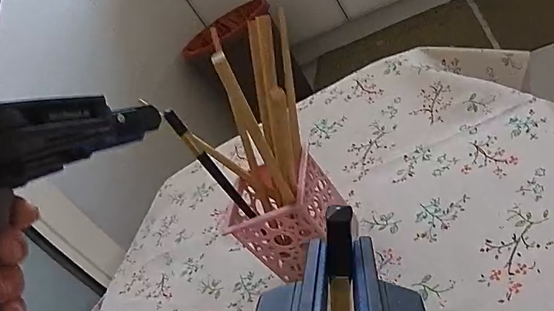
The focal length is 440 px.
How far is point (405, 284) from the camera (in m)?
0.34
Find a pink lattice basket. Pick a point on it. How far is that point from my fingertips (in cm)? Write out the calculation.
Where the fingertips would meet: pixel (344, 268), depth ≈ 12.9 cm
Pink lattice basket: pixel (274, 236), depth ≈ 34.5 cm
Ahead = object depth - fingertip depth = 34.5 - 12.9 = 21.6 cm
Right of the fingertips ≈ -5.4 cm
Down from the fingertips ≈ 3.5 cm
Distance = √(ahead² + right² + down²) = √(21.6² + (-5.4)² + 3.5²) = 22.5 cm
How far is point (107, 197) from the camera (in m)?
0.77
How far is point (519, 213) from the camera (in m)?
0.34
